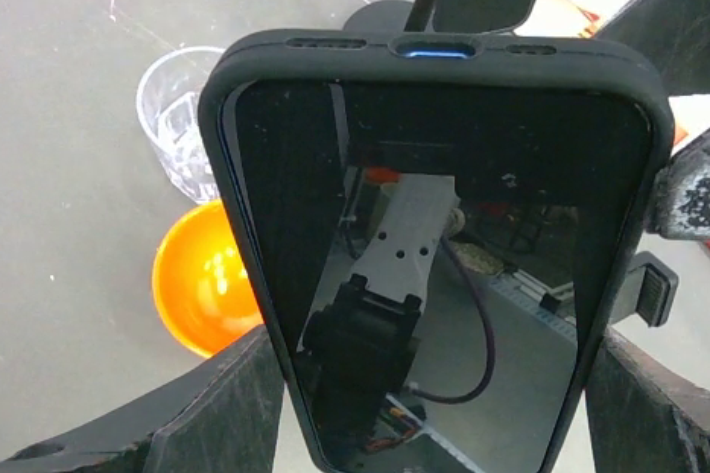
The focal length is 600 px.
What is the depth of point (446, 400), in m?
0.144
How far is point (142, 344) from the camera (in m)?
0.401
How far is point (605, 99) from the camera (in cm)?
8.3
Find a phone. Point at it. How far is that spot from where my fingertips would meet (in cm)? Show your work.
Where the fingertips would meet: at (435, 340), depth ≈ 14.9 cm
Phone: at (418, 186), depth ≈ 9.8 cm
Ahead = object depth - fingertip depth = 9.8 - 14.9 = -5.1 cm
Right of the fingertips ≈ -0.3 cm
Down from the fingertips ≈ -3.2 cm
Straight-line distance = √(ahead² + right² + down²) = √((-5.1)² + (-0.3)² + (-3.2)²) = 6.0 cm
